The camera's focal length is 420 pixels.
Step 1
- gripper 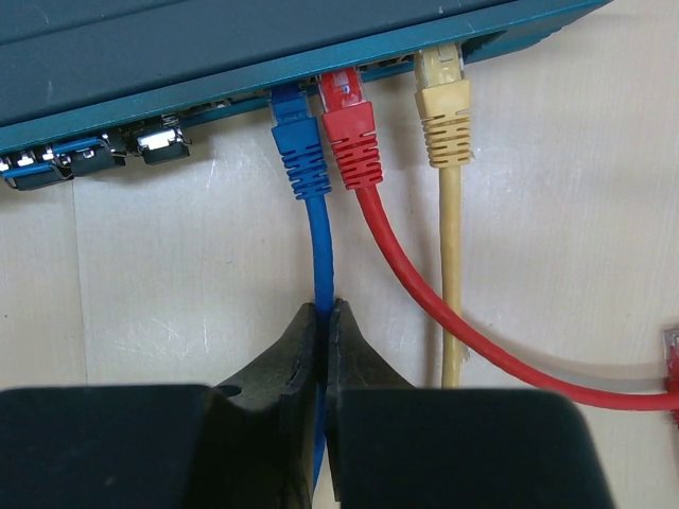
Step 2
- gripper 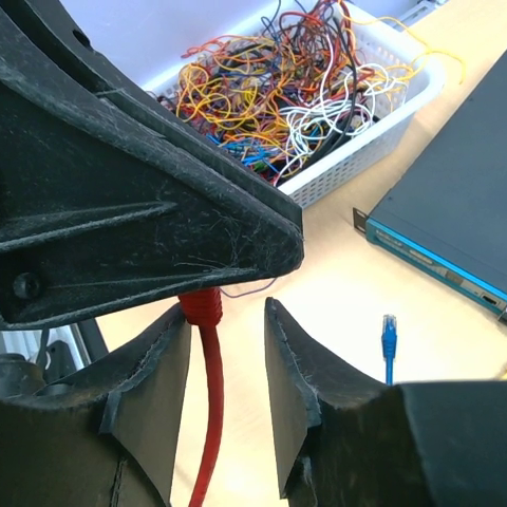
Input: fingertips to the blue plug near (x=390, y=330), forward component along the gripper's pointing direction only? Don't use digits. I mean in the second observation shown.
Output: Twelve centimetres
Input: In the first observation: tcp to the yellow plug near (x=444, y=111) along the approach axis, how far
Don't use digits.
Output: Two centimetres
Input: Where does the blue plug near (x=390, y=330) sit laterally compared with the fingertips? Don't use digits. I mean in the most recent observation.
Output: Right by fifteen centimetres
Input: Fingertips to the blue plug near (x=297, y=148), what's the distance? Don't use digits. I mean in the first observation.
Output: Six centimetres
